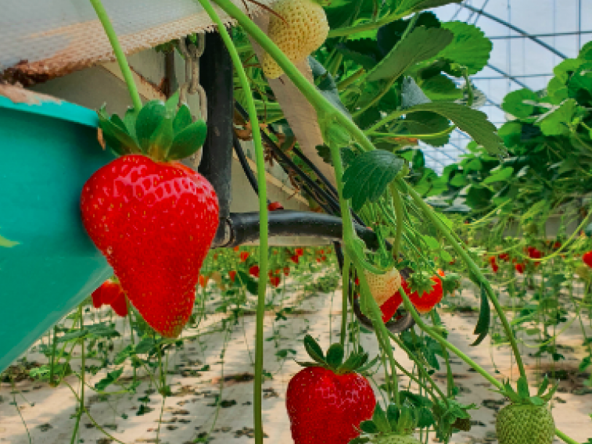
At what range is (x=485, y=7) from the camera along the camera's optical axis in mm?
6259

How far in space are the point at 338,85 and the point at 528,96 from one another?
1.42 m

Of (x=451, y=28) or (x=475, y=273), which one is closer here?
(x=475, y=273)

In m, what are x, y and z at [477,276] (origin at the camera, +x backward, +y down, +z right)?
(-0.29, 0.03, 0.11)

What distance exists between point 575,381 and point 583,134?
1.00 m

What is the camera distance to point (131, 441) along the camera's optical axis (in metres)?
1.31

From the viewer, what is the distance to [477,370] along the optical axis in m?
0.32

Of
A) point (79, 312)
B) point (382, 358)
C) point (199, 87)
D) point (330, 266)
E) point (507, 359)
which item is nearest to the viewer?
point (199, 87)

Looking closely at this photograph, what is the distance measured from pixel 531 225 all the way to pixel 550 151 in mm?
1248

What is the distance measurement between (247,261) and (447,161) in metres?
9.82

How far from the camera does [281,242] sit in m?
0.84

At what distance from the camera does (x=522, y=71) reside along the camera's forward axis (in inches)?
278

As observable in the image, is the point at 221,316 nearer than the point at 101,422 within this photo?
No

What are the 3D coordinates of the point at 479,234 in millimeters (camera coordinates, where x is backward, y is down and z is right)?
(-4970, 134, 1914)

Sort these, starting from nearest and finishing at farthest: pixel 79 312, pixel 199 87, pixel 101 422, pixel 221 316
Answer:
pixel 199 87
pixel 79 312
pixel 101 422
pixel 221 316

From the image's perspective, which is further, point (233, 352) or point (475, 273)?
point (233, 352)

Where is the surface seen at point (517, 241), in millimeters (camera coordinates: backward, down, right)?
(-3730, 156, 1731)

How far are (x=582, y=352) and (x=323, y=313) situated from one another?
1.62 meters

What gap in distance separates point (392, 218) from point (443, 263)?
2.76 m

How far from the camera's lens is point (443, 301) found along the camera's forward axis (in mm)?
2139

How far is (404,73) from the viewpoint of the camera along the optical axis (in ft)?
1.64

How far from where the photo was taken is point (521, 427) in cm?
30

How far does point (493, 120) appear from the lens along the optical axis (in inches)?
314
